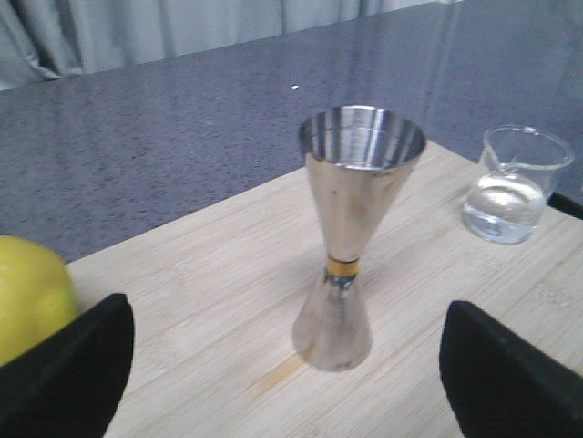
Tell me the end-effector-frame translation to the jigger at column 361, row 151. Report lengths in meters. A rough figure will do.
0.03 m to the right, 0.03 m up, 0.09 m forward
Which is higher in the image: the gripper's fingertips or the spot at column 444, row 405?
the gripper's fingertips
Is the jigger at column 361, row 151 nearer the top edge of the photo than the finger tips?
yes
